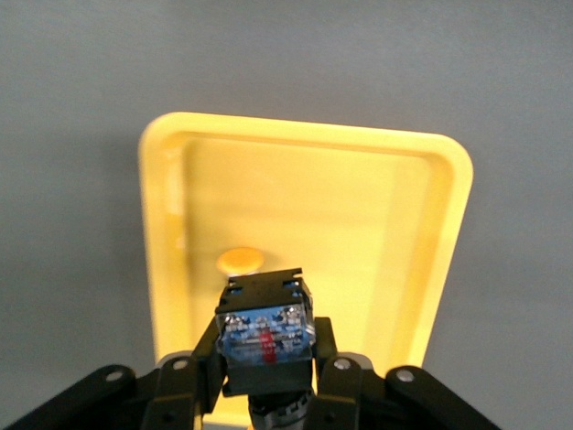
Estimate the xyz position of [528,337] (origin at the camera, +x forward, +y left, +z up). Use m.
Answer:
(0.364, -0.252, -0.127)

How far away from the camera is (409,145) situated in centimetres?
27.6

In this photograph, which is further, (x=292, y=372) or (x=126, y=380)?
(x=292, y=372)

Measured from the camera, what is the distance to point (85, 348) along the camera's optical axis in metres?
0.404

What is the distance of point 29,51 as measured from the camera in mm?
294

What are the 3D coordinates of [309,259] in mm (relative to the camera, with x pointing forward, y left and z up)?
(344, -23, -43)

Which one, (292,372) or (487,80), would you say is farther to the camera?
(487,80)

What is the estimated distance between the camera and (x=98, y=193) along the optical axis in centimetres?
33.6

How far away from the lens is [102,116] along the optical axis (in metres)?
0.310

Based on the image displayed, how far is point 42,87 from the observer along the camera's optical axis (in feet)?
0.998

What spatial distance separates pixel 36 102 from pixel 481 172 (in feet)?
1.297

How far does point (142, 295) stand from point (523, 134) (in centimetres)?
39.1

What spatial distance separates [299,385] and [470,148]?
257 millimetres

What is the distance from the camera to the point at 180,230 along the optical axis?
32.9 centimetres

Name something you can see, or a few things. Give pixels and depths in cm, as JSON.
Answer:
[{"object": "tray", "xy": [376, 225], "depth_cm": 32.7}]

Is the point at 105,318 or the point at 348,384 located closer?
the point at 348,384

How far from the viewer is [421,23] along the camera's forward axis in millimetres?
269

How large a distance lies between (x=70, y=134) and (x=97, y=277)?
0.148m
